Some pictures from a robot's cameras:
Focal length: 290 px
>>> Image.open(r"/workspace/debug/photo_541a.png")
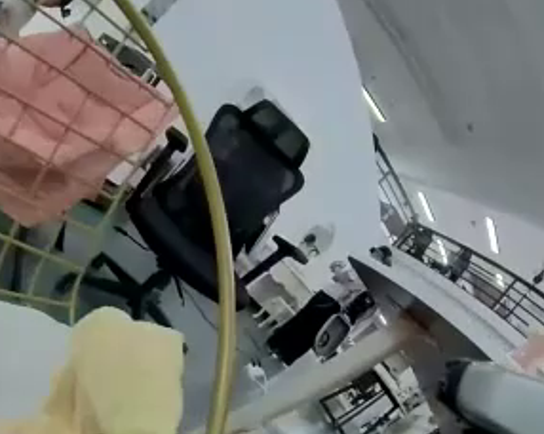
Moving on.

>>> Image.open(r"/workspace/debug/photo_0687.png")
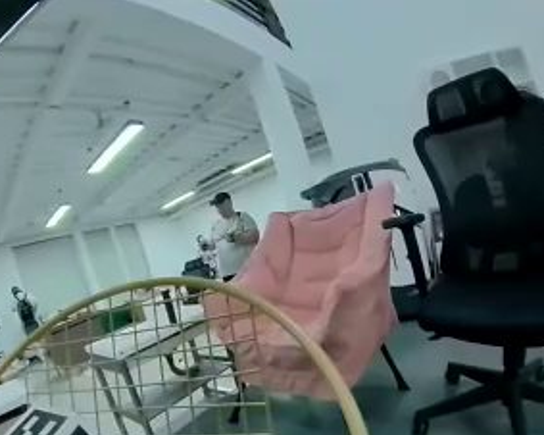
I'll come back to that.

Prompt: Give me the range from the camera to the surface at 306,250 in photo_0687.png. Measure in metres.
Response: Roughly 1.41 meters.

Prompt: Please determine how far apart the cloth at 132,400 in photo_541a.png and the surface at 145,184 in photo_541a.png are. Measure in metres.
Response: About 1.03 meters apart.

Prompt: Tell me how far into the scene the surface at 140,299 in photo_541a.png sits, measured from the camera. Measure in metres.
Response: Its depth is about 1.03 meters.

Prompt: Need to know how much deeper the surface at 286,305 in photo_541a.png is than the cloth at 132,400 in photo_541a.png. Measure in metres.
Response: That's about 3.49 meters.

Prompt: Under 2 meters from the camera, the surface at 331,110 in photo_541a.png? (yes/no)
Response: no

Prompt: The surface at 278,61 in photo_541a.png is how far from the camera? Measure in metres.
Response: It's about 3.46 meters away.

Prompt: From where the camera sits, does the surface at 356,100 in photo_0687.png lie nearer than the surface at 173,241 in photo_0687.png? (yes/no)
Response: yes

